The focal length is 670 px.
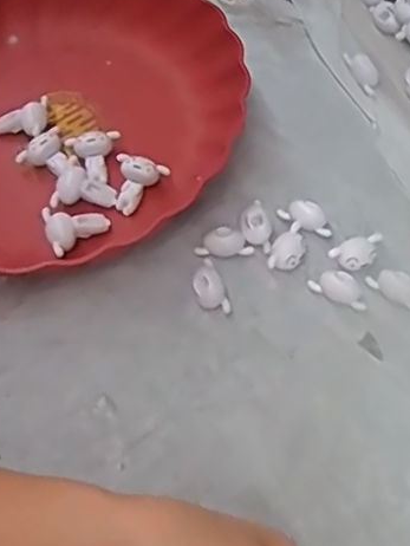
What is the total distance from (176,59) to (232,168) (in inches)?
4.35

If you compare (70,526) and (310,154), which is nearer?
(70,526)

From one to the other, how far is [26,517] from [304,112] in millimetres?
298

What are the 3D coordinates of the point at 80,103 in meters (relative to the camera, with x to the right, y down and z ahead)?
(-0.086, -0.118, 0.459)

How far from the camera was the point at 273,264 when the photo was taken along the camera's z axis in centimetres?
39.2

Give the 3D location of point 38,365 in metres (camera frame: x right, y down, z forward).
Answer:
(-0.089, 0.048, 0.377)

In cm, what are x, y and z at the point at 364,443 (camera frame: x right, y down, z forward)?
(8.2, 8.6, 35.7)

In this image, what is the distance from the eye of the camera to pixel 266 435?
359 millimetres

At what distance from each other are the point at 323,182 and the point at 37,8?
249 mm

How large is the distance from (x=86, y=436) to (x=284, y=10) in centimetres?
31.5

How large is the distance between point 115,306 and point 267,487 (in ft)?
0.41

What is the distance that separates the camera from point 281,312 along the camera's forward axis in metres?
0.39

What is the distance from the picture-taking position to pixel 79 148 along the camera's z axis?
425 millimetres

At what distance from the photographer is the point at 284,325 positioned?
388 millimetres

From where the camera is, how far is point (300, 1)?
1.556 feet

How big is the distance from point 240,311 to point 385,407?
93 mm

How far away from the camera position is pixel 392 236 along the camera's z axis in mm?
407

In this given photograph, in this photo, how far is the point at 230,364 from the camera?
1.237 feet

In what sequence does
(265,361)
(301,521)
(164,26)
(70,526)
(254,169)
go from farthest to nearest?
(164,26)
(254,169)
(265,361)
(301,521)
(70,526)

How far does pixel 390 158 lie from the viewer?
0.43 m

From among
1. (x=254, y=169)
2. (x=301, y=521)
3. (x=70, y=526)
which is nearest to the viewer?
(x=70, y=526)

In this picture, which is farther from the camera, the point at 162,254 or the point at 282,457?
the point at 162,254

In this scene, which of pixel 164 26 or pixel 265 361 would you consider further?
pixel 164 26
